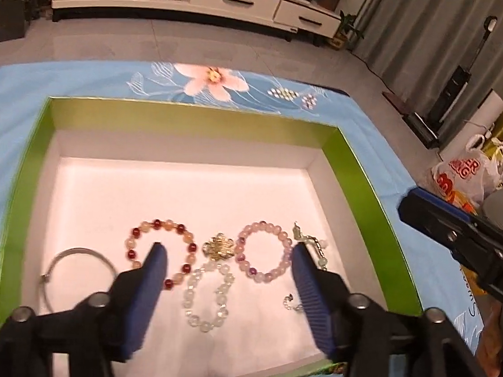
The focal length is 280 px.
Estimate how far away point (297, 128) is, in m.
0.261
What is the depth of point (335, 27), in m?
1.884
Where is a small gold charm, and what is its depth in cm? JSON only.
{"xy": [221, 247], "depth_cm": 22.4}
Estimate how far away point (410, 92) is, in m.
1.903
